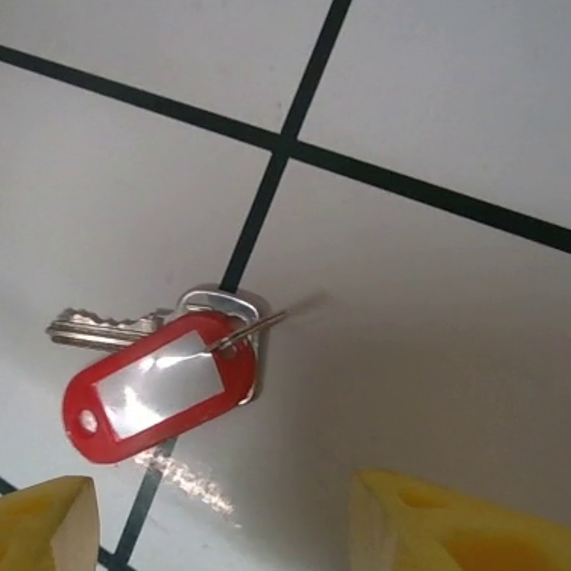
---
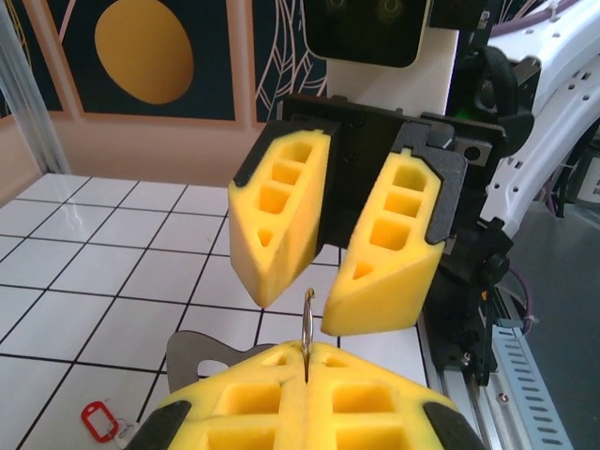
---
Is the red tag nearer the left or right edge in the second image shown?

Left.

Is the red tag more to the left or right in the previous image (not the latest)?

Left.

